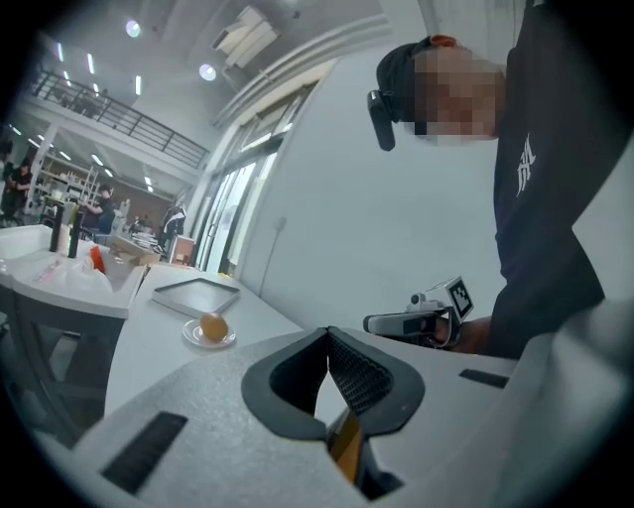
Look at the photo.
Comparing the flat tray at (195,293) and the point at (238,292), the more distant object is the point at (238,292).
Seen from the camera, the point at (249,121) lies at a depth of 3.321 metres.
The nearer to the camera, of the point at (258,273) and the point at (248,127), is the point at (258,273).
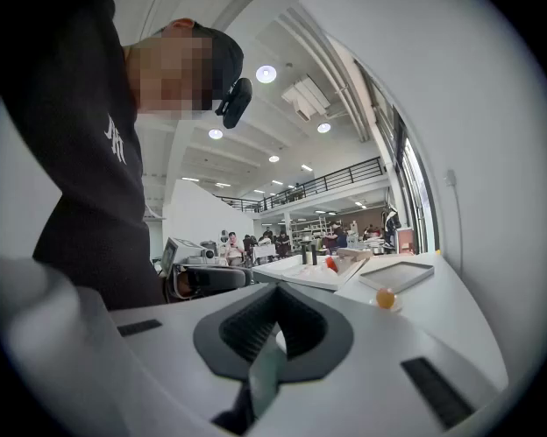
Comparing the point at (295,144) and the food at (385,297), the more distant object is the point at (295,144).
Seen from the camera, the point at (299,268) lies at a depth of 1.032 metres.
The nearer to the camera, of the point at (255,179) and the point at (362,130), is the point at (362,130).
